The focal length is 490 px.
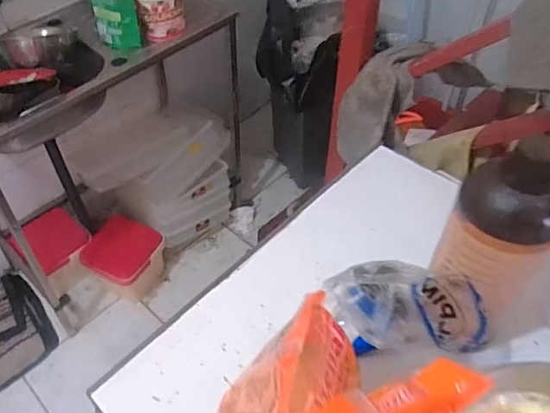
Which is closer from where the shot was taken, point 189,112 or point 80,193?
point 80,193

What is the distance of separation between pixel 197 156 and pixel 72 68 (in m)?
0.453

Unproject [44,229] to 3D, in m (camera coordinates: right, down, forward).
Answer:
(-0.722, 0.072, 1.452)

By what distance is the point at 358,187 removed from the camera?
0.693 meters

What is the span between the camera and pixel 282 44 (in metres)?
1.334

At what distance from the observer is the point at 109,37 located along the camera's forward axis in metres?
1.110

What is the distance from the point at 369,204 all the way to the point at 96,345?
1050mm

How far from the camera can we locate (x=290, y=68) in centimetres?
135.5

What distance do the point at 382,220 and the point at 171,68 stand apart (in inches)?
44.80

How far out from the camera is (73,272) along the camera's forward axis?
57.23 inches

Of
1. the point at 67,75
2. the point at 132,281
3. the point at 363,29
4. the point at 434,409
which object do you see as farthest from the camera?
the point at 132,281

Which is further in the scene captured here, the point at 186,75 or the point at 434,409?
the point at 186,75

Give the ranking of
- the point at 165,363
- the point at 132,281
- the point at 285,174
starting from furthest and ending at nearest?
the point at 285,174, the point at 132,281, the point at 165,363

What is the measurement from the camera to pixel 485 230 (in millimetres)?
418

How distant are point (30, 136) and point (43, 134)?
0.112ft

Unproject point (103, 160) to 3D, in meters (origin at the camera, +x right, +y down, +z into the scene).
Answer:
(-0.547, -0.145, 1.500)

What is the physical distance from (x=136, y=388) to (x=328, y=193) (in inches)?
14.20

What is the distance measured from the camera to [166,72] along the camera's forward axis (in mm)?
1576

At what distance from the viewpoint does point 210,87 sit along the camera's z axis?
65.92 inches

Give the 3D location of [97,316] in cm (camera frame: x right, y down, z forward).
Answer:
(-55.0, 33.9, 145.2)

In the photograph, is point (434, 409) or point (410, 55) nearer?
point (434, 409)

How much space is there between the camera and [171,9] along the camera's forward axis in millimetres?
1109

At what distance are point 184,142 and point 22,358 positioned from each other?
31.21 inches
